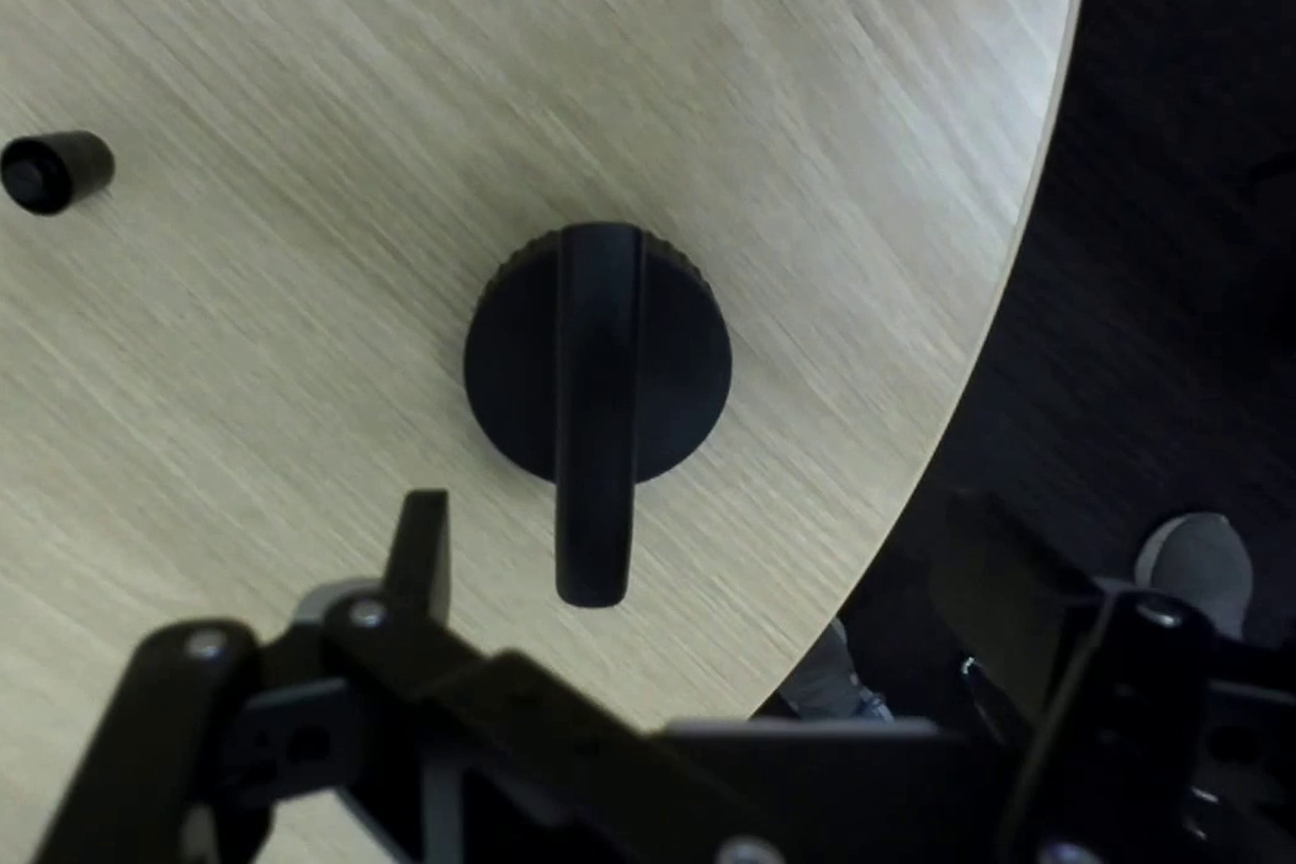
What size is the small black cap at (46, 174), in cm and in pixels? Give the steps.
Physical size ≈ 2.7 cm
Opposite edges: (1, 181), (113, 165)
Size in pixels = √((113 − 1)² + (181 − 165)²) = 113 px
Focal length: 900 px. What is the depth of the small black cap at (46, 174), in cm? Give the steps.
Distance = focal length × physical size / size in pixels = 900 × 2.7 / 113 = 21.5 cm
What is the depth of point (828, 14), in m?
0.207
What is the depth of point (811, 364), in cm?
24.4
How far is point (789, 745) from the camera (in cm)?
9.4
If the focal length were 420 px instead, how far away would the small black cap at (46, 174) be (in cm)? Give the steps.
Distance = focal length × physical size / size in pixels = 420 × 2.7 / 113 = 10.0 cm
